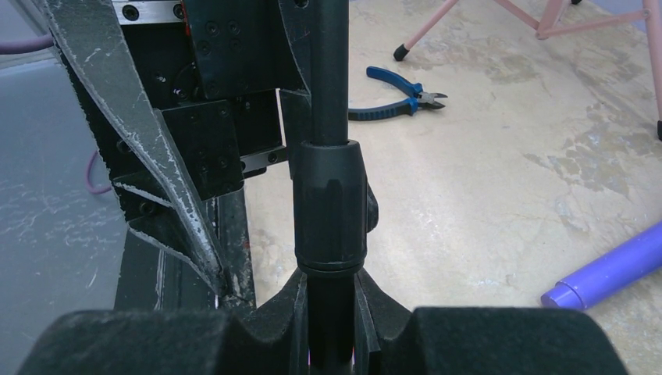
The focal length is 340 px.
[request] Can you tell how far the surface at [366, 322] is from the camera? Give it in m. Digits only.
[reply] 0.080
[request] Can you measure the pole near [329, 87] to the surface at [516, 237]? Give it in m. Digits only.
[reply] 0.344
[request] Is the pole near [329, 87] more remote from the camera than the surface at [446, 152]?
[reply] no
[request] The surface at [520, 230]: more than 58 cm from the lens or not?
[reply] no
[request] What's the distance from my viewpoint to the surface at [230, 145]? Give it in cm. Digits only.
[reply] 17.4
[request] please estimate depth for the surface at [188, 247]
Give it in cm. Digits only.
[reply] 13.0
